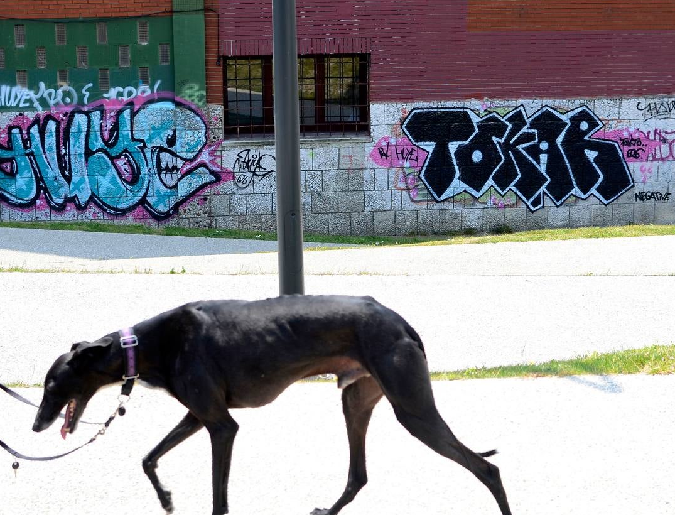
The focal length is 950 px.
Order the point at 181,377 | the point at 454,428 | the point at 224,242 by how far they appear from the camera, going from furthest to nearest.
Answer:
the point at 224,242 > the point at 454,428 > the point at 181,377

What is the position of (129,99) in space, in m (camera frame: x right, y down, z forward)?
(-3.52, -2.67, 16.07)

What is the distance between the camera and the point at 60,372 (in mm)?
3980

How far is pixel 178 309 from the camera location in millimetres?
4058

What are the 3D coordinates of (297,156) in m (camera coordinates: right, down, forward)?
(-0.28, -0.72, 6.79)

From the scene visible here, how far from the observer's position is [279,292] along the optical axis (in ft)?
25.8

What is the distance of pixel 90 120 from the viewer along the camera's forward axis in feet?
52.6

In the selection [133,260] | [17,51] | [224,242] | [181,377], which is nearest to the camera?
[181,377]

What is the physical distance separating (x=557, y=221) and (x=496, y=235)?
2149 millimetres

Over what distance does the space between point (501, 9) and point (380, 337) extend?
13.5m

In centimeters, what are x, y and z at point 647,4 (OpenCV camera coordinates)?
(545, -444, 1671)

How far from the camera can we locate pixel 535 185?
16944 millimetres

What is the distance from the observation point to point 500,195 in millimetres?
16897

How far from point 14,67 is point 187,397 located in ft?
44.7

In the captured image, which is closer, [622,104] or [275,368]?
[275,368]

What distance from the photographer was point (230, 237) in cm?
1534

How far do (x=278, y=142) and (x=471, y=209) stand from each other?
10395 mm

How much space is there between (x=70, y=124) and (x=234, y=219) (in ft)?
10.4

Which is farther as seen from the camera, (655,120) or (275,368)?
(655,120)

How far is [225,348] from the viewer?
395 cm

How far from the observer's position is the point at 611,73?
16.8m

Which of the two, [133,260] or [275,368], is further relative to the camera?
[133,260]

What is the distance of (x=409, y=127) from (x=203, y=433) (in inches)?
461
